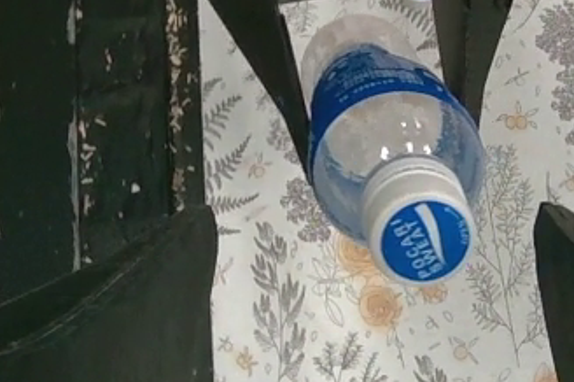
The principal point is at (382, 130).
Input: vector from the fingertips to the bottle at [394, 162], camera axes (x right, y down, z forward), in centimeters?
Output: 0.5, -1.0, 5.4
